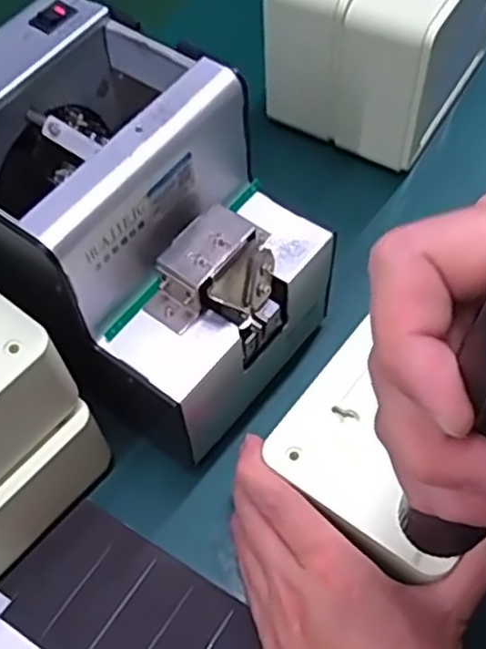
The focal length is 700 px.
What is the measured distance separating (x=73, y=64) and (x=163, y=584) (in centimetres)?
26.8

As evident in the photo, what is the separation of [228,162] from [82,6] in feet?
0.33

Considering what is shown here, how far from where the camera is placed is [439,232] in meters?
0.17

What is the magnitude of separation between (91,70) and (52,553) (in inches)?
9.89

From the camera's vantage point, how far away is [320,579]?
0.28 m

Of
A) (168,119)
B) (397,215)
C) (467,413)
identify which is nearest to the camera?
(467,413)

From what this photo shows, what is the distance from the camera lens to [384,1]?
0.43 metres

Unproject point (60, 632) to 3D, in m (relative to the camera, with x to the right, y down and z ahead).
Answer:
(-0.092, 0.156, 0.328)

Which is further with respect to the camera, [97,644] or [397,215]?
[397,215]

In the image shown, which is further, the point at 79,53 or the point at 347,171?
the point at 347,171

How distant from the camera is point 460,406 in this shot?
0.16m

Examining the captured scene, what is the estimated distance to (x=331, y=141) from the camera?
19.93 inches

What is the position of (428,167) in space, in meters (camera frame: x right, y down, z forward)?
(0.126, -0.103, 0.506)

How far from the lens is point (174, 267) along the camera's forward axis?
0.33 m

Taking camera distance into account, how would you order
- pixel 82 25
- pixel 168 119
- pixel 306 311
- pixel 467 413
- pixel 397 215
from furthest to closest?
pixel 397 215, pixel 306 311, pixel 82 25, pixel 168 119, pixel 467 413

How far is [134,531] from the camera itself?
360mm

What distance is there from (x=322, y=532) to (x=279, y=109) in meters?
0.31

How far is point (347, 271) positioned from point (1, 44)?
232 millimetres

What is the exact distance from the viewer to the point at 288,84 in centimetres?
48.8

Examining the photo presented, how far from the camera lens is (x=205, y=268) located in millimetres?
328

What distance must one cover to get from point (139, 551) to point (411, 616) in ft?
0.49

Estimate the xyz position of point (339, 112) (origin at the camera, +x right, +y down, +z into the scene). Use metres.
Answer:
(0.061, -0.133, 0.484)
